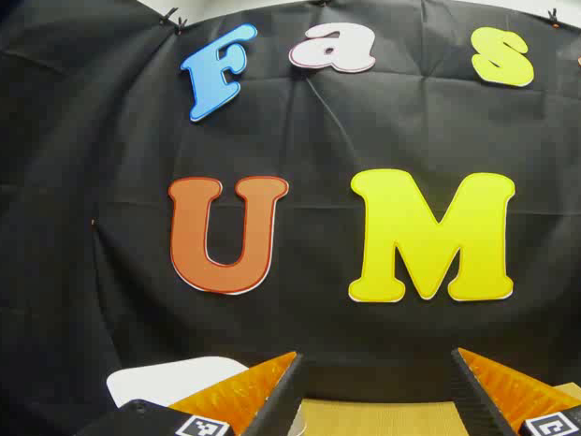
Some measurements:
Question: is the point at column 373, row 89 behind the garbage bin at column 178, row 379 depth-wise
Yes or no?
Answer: yes

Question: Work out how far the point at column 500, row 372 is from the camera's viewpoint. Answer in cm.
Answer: 8.6

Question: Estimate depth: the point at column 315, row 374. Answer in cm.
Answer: 57.7

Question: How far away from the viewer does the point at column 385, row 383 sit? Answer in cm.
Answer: 53.8

